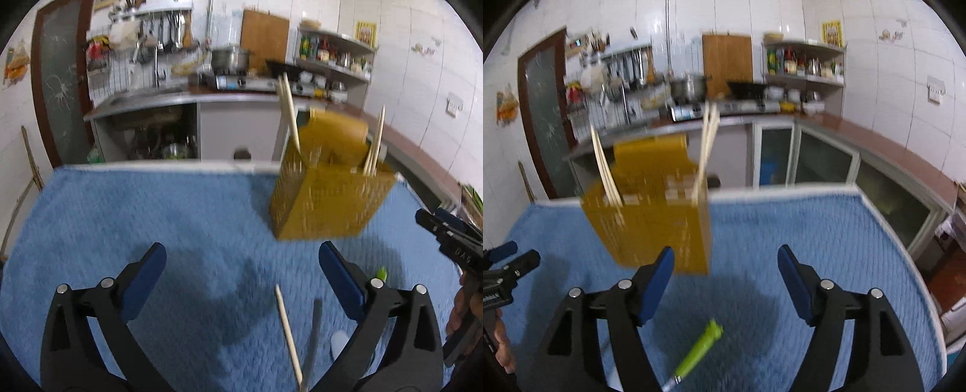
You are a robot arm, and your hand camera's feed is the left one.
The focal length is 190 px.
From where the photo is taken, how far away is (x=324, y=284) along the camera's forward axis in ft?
0.667

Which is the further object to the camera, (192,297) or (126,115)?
(126,115)

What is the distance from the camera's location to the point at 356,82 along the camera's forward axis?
129.2 cm

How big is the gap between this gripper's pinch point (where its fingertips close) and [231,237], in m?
0.122

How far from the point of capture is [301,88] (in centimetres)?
106.3

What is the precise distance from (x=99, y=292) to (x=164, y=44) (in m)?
1.431

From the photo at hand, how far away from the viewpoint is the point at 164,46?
0.887m

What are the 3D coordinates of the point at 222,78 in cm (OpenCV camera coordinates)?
(-10.3, -61.5, 87.4)

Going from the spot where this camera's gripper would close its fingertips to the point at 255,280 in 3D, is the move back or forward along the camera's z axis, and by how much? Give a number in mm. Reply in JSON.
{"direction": "forward", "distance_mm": 74}

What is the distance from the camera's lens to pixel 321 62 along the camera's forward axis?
120.2 cm

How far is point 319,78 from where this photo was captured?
1.416 metres

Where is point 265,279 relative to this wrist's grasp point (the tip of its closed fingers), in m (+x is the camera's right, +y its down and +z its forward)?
(0.030, 0.071, 0.076)

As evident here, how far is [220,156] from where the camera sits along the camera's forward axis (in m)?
1.179

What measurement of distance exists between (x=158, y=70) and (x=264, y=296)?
4.724 ft

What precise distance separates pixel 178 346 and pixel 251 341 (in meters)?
0.077

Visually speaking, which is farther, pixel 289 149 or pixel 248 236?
pixel 248 236

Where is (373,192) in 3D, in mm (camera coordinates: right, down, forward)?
(171, 1, 198)

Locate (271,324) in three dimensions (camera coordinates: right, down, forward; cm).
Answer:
(3.3, 14.4, 16.3)

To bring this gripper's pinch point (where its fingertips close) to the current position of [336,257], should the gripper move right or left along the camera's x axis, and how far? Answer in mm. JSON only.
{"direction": "right", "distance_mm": 50}

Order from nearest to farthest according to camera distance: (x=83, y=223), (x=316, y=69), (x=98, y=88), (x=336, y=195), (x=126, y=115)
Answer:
(x=336, y=195)
(x=83, y=223)
(x=126, y=115)
(x=98, y=88)
(x=316, y=69)

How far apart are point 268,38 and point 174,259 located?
1682mm

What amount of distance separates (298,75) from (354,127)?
3.862 ft

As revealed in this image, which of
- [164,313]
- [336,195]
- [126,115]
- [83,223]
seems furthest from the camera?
[126,115]

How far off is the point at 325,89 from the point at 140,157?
172.5 centimetres

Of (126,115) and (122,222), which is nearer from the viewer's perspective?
(122,222)

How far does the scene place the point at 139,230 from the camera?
235 millimetres

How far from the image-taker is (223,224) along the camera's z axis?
0.869 ft
